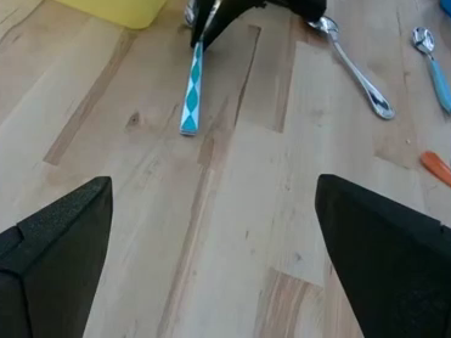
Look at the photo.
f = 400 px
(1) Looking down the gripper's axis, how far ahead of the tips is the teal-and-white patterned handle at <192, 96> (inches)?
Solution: 9.6 inches.
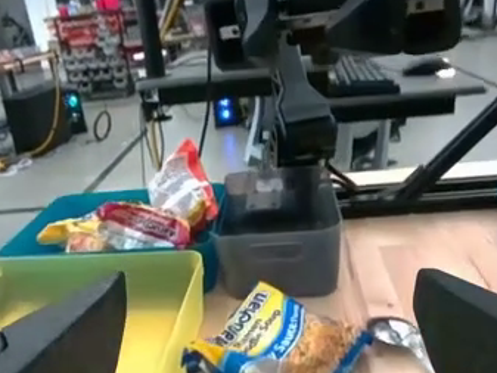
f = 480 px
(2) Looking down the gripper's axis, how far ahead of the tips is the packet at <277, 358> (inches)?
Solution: 8.2 inches.
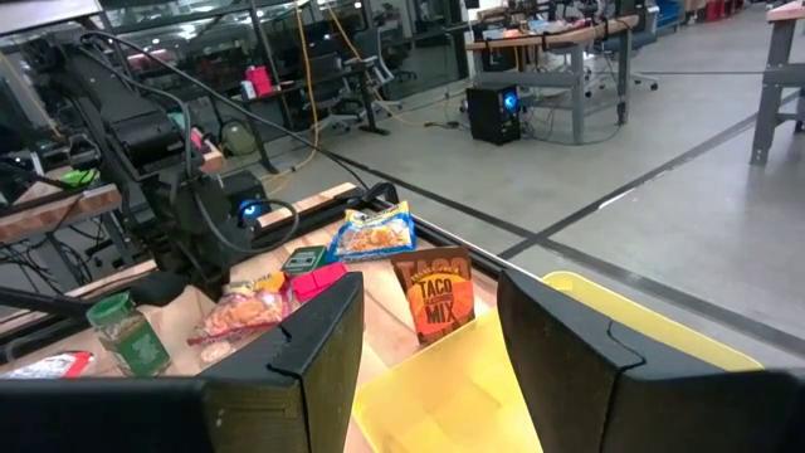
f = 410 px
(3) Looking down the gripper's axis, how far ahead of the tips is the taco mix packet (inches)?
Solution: 10.8 inches.
